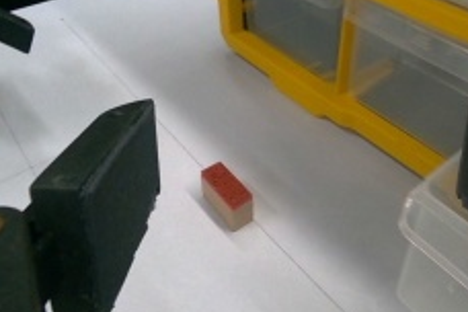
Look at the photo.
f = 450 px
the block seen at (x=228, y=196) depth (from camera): 10.2 in
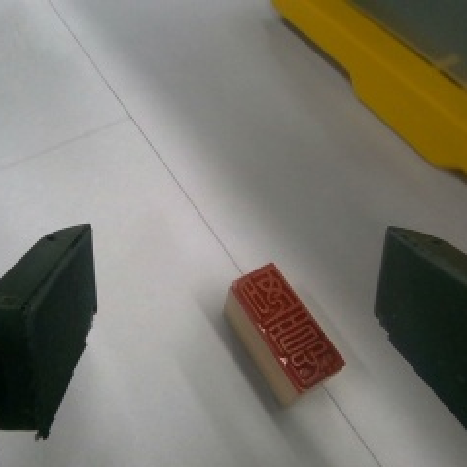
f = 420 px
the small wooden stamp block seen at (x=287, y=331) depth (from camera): 4.5 in
